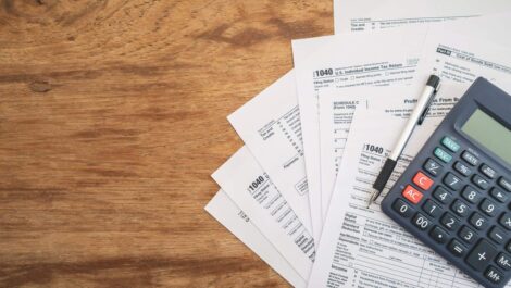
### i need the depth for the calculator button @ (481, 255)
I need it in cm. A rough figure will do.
67 cm

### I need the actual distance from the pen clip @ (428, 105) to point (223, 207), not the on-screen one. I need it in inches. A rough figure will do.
8 in

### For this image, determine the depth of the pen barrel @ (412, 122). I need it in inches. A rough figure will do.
27 in

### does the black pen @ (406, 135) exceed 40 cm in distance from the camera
yep

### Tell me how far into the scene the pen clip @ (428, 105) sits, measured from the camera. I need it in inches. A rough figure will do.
28 in

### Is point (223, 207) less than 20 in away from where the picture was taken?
nope

